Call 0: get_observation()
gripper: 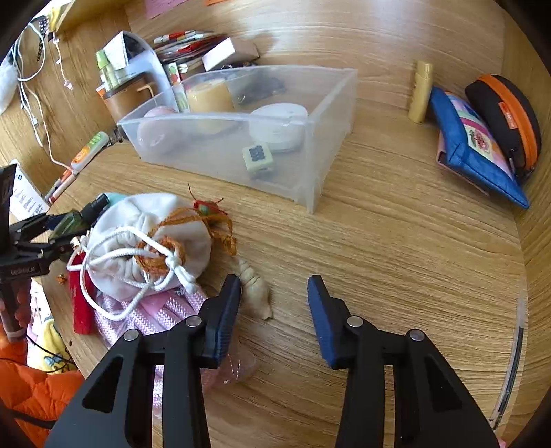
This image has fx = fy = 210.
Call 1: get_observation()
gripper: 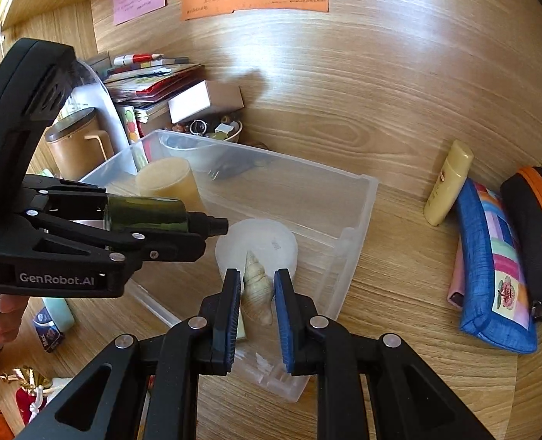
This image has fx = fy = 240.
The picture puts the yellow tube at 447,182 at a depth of 20 centimeters.
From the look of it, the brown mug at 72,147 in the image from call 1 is 23 centimeters from the camera.
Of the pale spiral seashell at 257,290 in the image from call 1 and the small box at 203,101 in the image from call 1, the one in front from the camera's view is the pale spiral seashell.
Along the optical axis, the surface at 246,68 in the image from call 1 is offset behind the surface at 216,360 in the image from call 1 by 21 centimeters.
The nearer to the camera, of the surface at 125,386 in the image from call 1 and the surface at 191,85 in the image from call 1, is the surface at 125,386 in the image from call 1.
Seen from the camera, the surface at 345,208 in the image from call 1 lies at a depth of 20 centimeters.
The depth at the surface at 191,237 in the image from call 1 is 14 centimeters.
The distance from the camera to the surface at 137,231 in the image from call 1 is 11 centimeters.
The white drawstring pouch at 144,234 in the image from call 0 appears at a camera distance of 9 centimeters.
